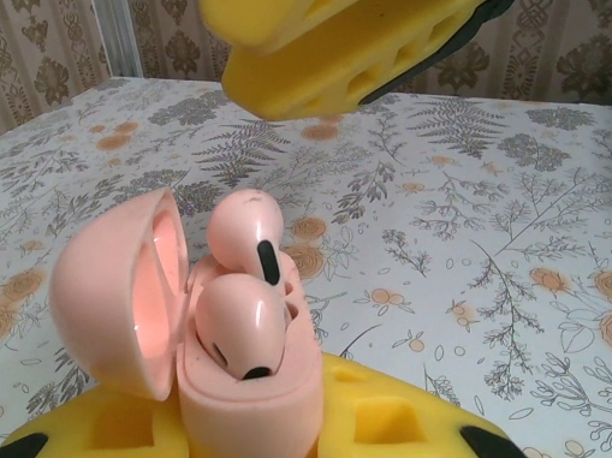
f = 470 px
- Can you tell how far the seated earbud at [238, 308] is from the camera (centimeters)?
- Roughly 6.3 centimeters
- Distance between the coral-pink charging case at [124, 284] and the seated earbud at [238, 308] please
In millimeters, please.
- Roughly 15 millimeters
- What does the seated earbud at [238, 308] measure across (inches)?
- Roughly 0.5 inches
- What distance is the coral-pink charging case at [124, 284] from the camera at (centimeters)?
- Roughly 5.8 centimeters
